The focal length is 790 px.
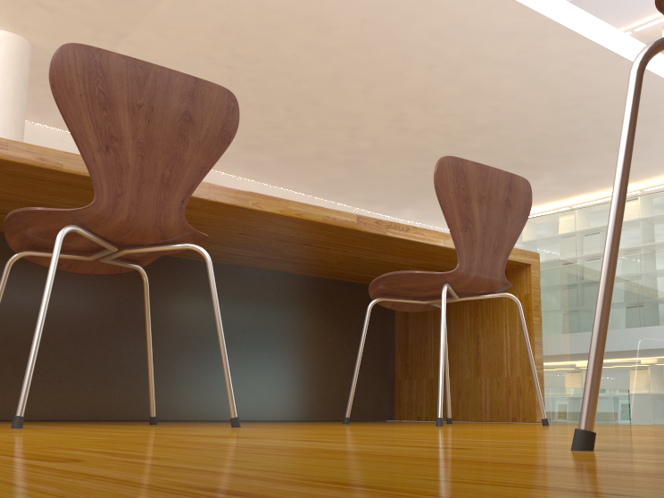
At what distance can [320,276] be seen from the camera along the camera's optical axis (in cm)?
310

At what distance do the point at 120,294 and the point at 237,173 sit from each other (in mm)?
7012

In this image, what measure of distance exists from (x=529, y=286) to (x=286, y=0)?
3896mm

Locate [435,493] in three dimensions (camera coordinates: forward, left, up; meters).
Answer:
(0.27, -0.04, -0.08)

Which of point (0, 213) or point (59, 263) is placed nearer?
point (59, 263)

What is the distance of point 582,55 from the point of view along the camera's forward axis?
6413mm

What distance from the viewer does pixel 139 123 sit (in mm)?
1520

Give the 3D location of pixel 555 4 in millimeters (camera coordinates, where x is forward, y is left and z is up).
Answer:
(5990, -1695, 1856)

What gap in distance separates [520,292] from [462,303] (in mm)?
284

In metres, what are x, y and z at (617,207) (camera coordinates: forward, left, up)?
(0.65, -0.24, 0.03)

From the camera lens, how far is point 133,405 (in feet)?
8.46

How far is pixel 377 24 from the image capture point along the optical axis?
6.23 metres

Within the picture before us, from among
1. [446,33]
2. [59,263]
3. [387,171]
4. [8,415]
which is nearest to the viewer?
[59,263]

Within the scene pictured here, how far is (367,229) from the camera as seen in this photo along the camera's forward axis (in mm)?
2345

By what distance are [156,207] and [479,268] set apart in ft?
3.04

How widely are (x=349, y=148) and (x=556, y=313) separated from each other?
6.07 m

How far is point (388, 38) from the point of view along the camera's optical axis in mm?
6420

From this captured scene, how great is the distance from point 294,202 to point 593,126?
244 inches

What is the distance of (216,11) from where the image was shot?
614 cm

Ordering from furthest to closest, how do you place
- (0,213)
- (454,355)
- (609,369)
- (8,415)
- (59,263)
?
1. (454,355)
2. (609,369)
3. (8,415)
4. (0,213)
5. (59,263)

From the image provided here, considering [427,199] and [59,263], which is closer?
[59,263]

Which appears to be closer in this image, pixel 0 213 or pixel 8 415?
pixel 0 213

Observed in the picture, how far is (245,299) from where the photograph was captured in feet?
9.52
